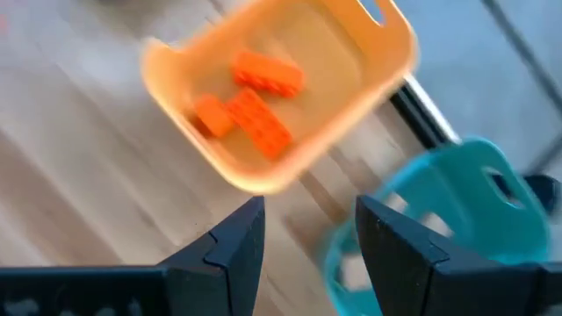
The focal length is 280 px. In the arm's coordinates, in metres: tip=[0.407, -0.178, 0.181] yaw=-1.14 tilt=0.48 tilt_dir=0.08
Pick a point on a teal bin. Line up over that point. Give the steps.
Teal bin: at (457, 219)
Going straight down, the gripper lands at: (264, 192)
Offset right in the image ≈ 0.225 m
Offset up in the image ≈ -0.033 m
Image right, in the arm's axes = (cos(yaw), sin(yaw)) = (cos(-1.14), sin(-1.14)) = (0.418, -0.909)
Image up, in the arm's axes = (-sin(yaw), cos(yaw)) = (0.909, 0.418)
Move = offset right × image right + offset up × image up = 0.225 × (0.418, -0.909) + (-0.033) × (0.909, 0.418) = (0.064, -0.218) m
New position = tip + move = (0.407, -0.178) + (0.064, -0.218) = (0.471, -0.396) m
Length of the move = √(0.064² + (-0.218)²) = 0.227 m
Lined up before the move (within 0.02 m)? 0.227 ≥ 0.02, so no
